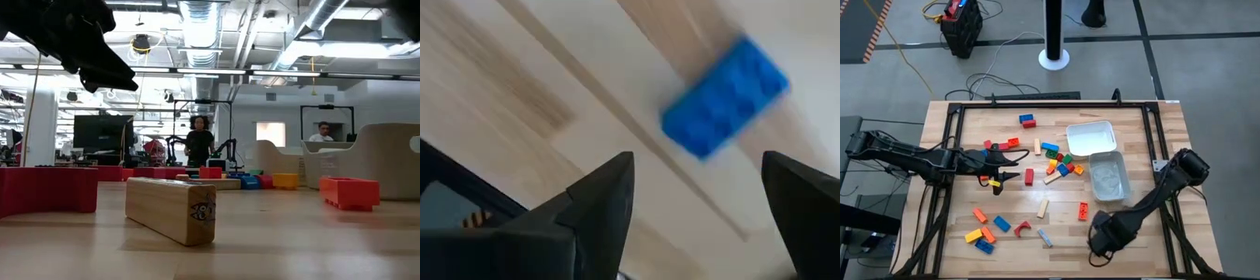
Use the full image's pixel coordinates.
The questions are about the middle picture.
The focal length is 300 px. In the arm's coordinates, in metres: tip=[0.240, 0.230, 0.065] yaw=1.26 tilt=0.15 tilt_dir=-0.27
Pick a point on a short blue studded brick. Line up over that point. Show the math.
Short blue studded brick: at (724, 108)
Spot straight below the gripper: (692, 87)
Gap right in the image ≈ 0.017 m
Gap up in the image ≈ -0.008 m
Image right, in the arm's axes = (cos(yaw), sin(yaw)) = (cos(1.26), sin(1.26)) = (0.306, 0.952)
Image up, in the arm's axes = (-sin(yaw), cos(yaw)) = (-0.952, 0.306)
Move = gap right × image right + gap up × image up = 0.017 × (0.306, 0.952) + (-0.008) × (-0.952, 0.306) = (0.013, 0.014) m
New position = tip + move = (0.240, 0.230) + (0.013, 0.014) = (0.253, 0.244) m
Length of the move = √(0.013² + 0.014²) = 0.019 m
Already lined up (within 0.02 m)? 0.019 < 0.02, so yes
